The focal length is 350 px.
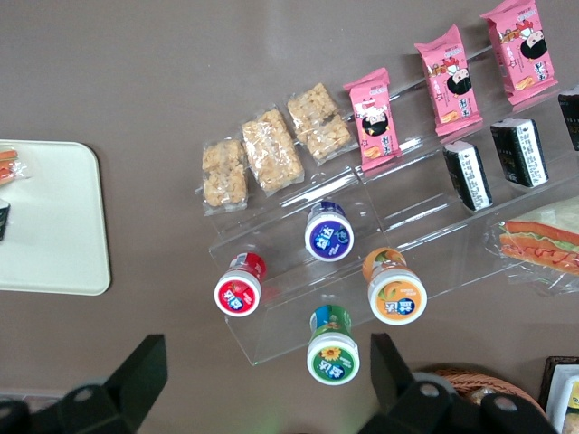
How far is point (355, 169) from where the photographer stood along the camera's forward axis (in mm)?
527

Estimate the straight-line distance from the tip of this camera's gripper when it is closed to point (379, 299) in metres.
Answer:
0.209

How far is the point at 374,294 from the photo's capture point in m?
0.339

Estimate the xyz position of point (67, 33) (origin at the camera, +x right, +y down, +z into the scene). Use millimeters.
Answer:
(-337, -276, 514)

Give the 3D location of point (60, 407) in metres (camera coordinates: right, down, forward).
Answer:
(-0.062, 0.050, 0.092)

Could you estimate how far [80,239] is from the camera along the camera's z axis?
1.958 feet

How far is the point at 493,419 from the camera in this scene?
8.6 centimetres

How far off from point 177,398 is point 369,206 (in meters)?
0.520

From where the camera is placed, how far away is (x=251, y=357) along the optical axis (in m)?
0.471

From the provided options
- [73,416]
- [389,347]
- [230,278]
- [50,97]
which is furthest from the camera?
[50,97]

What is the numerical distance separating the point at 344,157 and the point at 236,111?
17.7 centimetres

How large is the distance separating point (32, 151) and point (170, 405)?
525 mm

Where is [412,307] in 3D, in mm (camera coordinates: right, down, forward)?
(117, 88, 340)

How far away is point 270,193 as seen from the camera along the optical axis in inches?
20.01

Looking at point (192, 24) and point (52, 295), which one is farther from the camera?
point (52, 295)

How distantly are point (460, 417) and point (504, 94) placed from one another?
52.4 centimetres

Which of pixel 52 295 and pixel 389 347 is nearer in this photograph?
pixel 389 347

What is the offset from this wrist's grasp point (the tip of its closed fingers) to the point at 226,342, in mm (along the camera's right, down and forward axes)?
(-112, 174, 478)

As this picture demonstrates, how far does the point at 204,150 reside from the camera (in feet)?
1.744

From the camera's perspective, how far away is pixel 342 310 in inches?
16.99

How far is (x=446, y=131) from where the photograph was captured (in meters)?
0.466

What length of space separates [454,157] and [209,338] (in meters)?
0.503

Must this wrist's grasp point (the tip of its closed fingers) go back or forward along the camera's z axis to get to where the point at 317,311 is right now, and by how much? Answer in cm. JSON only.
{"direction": "forward", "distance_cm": 27.5}

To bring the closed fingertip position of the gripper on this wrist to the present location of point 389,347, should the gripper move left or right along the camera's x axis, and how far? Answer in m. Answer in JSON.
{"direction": "right", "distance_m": 0.044}

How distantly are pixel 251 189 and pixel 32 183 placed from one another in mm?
373

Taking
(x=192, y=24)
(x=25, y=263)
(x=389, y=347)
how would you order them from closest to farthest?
1. (x=389, y=347)
2. (x=192, y=24)
3. (x=25, y=263)

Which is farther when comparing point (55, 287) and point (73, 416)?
point (55, 287)
